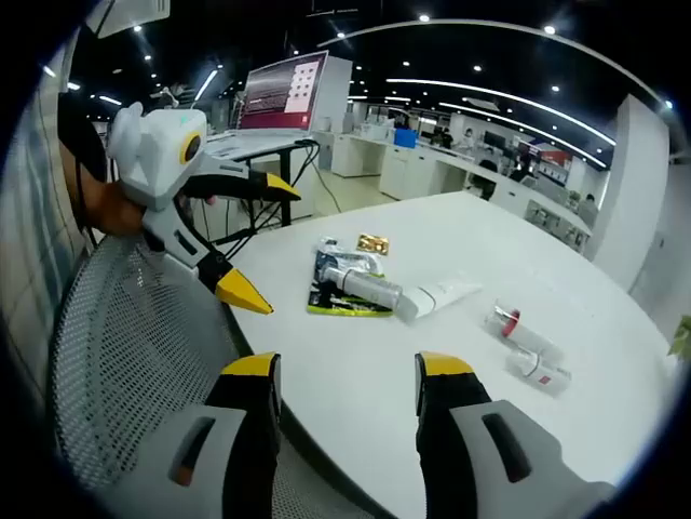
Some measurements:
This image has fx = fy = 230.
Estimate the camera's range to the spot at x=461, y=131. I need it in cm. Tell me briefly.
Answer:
Along the camera's viewing axis, the spot at x=461, y=131 is 442.6 centimetres out.
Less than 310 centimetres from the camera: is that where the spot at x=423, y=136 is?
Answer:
no
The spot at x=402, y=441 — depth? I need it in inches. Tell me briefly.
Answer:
The z-distance from the camera to the spot at x=402, y=441 is 6.3 inches.
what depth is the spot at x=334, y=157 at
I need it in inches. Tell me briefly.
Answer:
The spot at x=334, y=157 has a depth from the camera of 145.5 inches.
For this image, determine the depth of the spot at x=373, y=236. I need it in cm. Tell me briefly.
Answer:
The range from the camera to the spot at x=373, y=236 is 49.2 centimetres.
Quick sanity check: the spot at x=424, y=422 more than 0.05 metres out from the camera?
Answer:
yes
